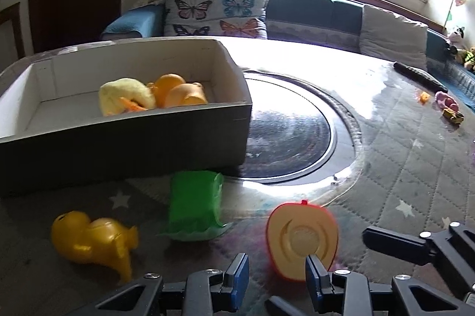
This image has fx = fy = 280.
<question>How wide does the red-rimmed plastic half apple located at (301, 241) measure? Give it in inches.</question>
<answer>2.1</answer>
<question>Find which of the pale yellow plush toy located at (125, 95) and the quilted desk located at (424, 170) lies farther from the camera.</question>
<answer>quilted desk</answer>
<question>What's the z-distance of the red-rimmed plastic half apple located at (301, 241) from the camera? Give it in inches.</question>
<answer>7.5</answer>
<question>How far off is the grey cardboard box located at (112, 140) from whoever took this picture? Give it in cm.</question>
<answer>19.2</answer>
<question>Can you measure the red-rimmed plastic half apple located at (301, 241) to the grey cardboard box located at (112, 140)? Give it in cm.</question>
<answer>16.8</answer>
